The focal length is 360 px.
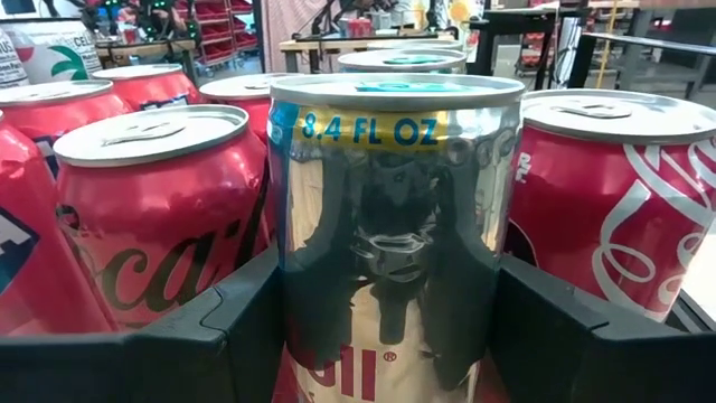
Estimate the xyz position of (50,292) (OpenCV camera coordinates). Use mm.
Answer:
(-123, 38, 145)

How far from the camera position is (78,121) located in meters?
0.171

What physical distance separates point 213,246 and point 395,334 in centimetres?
6.2

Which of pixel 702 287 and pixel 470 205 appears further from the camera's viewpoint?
pixel 702 287

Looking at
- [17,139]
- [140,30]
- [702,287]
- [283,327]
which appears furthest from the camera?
[140,30]

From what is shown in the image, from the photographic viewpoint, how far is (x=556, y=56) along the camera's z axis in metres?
2.848

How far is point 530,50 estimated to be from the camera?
16.164 ft

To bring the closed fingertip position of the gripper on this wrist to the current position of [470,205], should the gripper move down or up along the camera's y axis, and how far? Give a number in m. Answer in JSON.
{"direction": "up", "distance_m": 0.017}

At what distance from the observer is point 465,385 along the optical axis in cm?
8.5

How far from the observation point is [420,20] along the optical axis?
2.827 meters

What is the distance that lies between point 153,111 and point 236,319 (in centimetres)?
9.8

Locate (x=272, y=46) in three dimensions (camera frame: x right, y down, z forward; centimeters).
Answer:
(-89.0, -162.6, 387.1)

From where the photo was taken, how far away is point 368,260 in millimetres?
65

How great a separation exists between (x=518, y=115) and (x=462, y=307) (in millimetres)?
38

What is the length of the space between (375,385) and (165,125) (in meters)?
0.096

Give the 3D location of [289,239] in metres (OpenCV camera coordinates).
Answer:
(-0.013, 0.008, 0.072)

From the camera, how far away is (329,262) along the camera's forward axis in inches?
2.68

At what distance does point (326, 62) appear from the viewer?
278.5 centimetres

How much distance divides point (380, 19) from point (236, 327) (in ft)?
9.515

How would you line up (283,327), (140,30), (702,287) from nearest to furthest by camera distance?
(283,327)
(702,287)
(140,30)

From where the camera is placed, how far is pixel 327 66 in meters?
2.809

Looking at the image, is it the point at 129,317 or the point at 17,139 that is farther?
the point at 17,139

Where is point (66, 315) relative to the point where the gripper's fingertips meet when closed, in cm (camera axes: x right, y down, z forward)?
(-13.3, 3.1, 4.3)

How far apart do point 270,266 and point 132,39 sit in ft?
10.979

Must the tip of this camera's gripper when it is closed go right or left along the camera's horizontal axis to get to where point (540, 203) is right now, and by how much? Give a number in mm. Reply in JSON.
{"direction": "right", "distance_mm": 41}

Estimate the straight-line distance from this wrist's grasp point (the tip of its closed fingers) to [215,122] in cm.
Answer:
7.0
